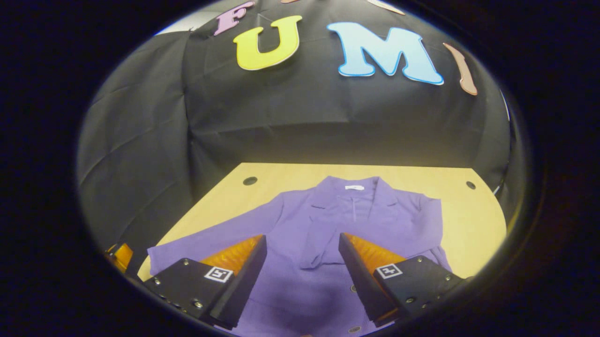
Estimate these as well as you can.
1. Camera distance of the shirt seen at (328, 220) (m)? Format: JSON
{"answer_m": 0.309}
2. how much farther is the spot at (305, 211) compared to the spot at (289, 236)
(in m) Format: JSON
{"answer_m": 0.064}
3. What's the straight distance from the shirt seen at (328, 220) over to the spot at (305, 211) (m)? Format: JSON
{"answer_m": 0.063}
